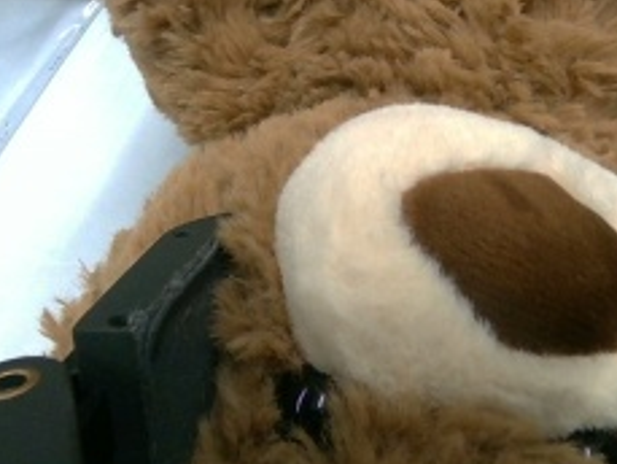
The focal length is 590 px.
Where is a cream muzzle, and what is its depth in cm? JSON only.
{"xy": [362, 284], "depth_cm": 7.8}
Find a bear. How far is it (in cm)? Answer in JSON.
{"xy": [464, 12], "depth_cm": 12.6}
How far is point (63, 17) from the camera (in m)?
0.282
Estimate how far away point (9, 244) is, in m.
0.221
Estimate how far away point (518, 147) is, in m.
0.091
